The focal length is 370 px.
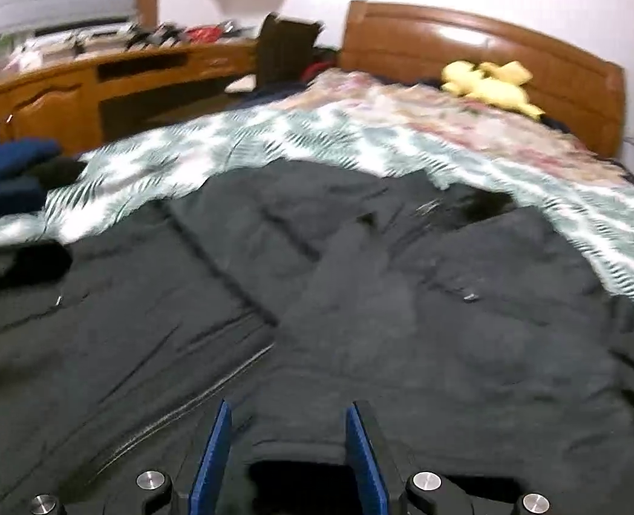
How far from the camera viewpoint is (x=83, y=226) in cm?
35.2

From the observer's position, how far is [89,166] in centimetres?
54.0

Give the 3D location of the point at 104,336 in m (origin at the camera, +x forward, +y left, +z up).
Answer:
(0.200, 0.129, -0.044)

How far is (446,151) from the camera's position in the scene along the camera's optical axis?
0.789m

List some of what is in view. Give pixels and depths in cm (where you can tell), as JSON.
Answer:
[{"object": "long wooden desk", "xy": [49, 91], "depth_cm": 91.4}, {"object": "jacket", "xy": [412, 297]}, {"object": "sleeve cuff", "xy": [291, 463]}]

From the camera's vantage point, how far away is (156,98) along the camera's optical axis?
1442 mm

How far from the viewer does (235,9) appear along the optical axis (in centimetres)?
193.7

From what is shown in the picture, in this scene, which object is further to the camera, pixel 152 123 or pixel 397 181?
pixel 152 123

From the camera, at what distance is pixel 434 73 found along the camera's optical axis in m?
1.622

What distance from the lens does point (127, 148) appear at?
25.00 inches

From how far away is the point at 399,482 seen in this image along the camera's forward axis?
0.071 meters

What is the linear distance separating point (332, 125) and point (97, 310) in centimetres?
73.1

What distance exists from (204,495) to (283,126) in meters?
0.779

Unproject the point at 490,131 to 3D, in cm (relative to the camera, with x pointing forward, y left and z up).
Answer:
(118.4, -60.9, 46.3)

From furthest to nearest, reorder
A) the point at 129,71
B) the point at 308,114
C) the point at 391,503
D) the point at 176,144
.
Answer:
1. the point at 129,71
2. the point at 308,114
3. the point at 176,144
4. the point at 391,503

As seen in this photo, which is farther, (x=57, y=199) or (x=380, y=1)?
(x=380, y=1)

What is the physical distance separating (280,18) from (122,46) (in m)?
0.776

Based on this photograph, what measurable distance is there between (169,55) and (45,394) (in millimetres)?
1652
